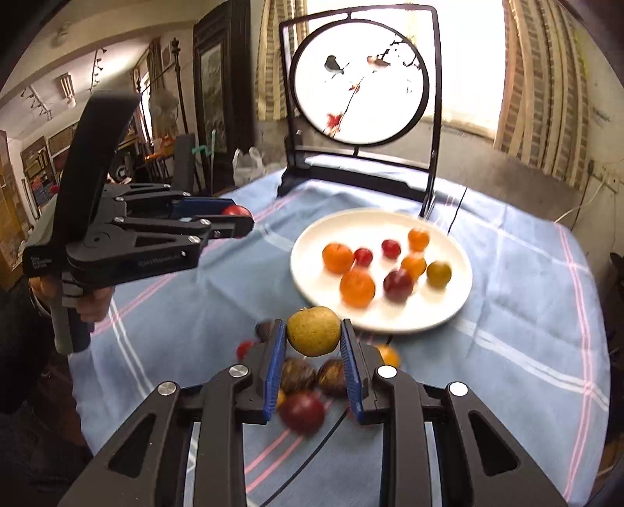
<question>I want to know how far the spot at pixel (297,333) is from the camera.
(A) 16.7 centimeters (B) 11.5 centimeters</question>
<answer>(B) 11.5 centimeters</answer>
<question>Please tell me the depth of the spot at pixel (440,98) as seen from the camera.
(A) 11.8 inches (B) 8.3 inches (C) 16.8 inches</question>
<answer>(A) 11.8 inches</answer>
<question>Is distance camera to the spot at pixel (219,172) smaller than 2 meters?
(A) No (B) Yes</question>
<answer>(B) Yes</answer>
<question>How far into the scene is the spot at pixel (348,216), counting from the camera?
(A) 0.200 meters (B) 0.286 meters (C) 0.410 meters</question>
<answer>(C) 0.410 meters</answer>
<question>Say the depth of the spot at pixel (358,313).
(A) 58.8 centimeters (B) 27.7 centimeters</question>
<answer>(B) 27.7 centimeters</answer>
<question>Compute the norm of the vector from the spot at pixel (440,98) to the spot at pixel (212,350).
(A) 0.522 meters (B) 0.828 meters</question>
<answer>(A) 0.522 meters</answer>
